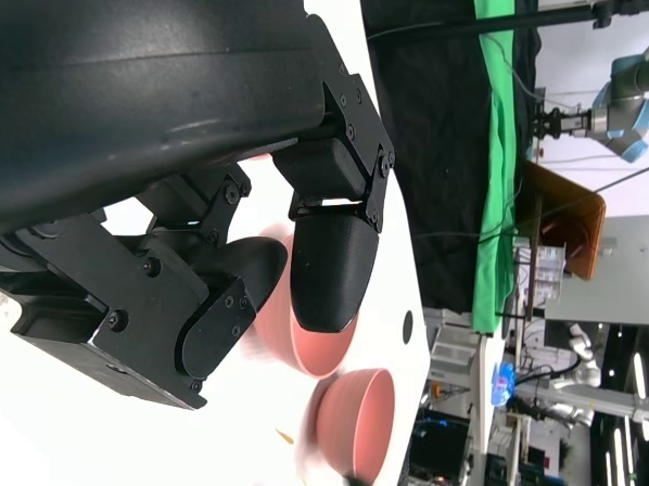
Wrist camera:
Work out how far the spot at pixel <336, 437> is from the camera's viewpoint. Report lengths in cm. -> around 42.2 centimetres
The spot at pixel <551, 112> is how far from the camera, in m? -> around 1.228 metres
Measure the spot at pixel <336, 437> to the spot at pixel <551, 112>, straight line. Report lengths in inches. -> around 46.6 inches
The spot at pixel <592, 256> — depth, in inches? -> around 42.8 inches
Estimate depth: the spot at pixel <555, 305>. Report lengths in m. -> around 1.457 metres
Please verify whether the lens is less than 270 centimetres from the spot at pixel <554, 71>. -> yes
